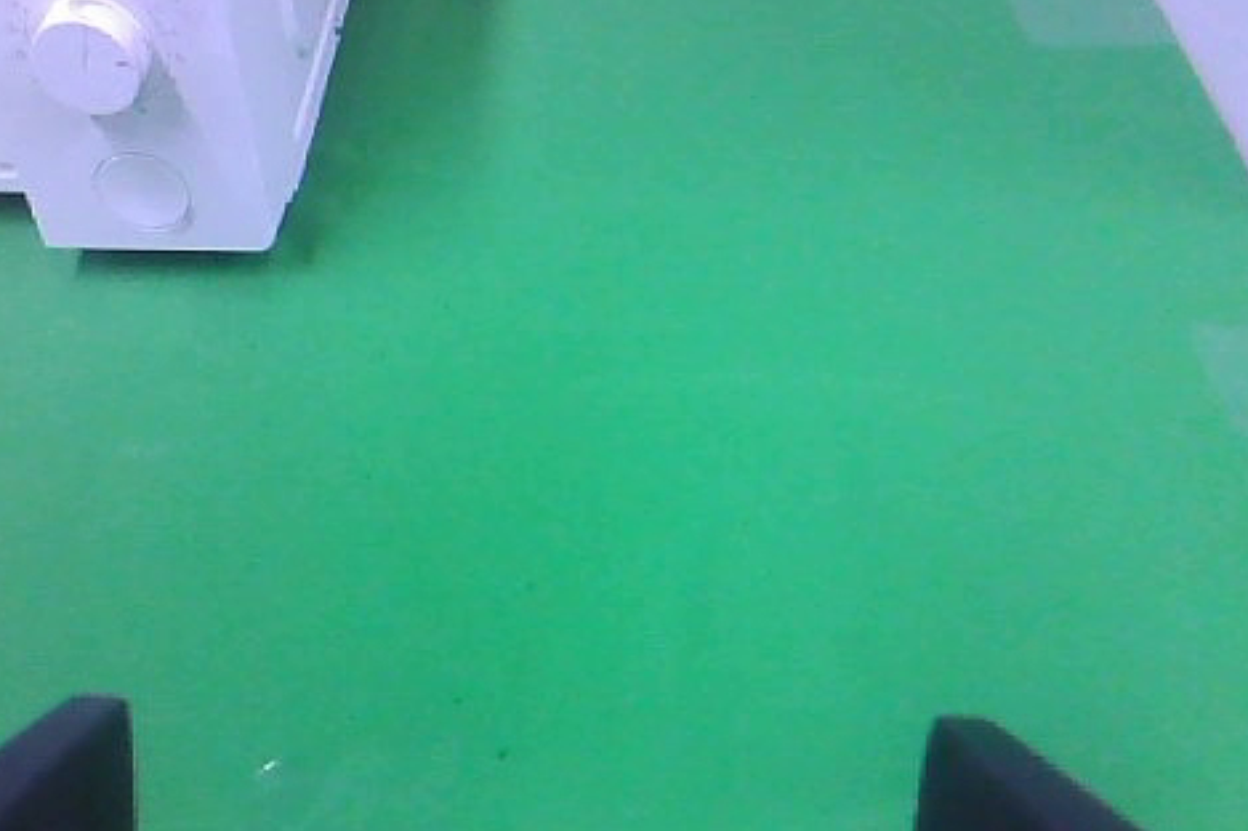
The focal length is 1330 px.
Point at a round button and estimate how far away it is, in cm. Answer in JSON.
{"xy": [139, 187], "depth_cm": 49.7}
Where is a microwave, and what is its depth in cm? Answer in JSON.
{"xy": [97, 41], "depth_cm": 43.5}
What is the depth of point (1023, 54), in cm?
62.6
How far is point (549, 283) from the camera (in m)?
0.526
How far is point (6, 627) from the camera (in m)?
0.422
